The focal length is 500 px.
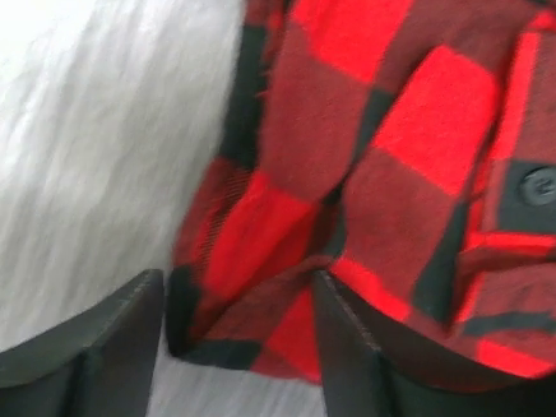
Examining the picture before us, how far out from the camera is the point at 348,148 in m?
0.146

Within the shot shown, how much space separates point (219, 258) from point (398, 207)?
0.056 meters

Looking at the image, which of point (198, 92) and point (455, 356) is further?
point (198, 92)

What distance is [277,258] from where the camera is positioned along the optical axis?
0.497 feet

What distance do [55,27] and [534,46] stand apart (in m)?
0.132

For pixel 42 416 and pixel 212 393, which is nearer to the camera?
pixel 42 416

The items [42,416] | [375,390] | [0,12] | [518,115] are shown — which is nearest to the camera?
[42,416]

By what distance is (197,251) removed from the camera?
0.146 meters

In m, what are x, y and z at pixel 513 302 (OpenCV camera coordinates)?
(0.077, 0.031, 0.167)

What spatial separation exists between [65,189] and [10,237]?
2.1 centimetres

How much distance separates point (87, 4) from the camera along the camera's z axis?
0.129 meters

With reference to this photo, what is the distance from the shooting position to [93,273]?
0.476ft

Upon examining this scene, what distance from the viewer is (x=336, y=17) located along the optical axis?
139 millimetres

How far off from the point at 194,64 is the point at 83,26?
0.101 ft

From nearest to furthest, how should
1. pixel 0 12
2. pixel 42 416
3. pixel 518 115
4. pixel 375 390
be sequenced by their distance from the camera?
pixel 42 416 → pixel 375 390 → pixel 0 12 → pixel 518 115

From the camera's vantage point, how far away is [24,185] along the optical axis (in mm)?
134

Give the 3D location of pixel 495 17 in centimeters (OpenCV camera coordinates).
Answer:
(6.2, -5.5, 14.9)

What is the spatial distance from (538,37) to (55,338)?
0.484 feet

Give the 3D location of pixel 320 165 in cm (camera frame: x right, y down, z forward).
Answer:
(1.2, -1.2, 14.4)

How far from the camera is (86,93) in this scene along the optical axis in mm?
133

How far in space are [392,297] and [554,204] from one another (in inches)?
2.29

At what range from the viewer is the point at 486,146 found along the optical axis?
6.18 inches

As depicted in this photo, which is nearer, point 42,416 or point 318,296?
point 42,416
